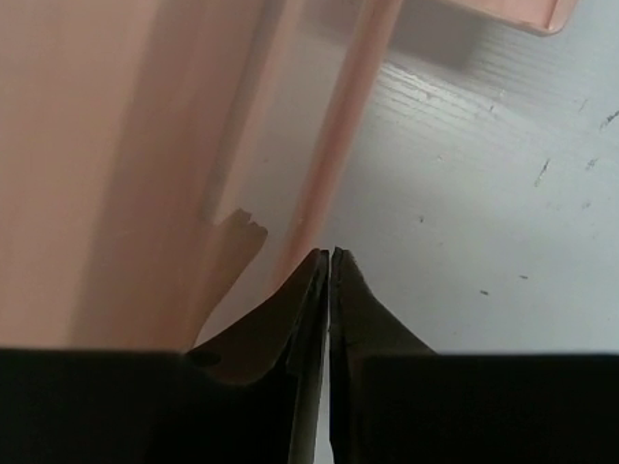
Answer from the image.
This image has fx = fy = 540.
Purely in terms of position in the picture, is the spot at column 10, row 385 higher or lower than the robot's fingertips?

lower

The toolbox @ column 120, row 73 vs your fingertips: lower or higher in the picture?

higher

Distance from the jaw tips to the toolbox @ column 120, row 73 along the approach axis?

0.132 m

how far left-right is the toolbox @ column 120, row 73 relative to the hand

left: 0.108 m

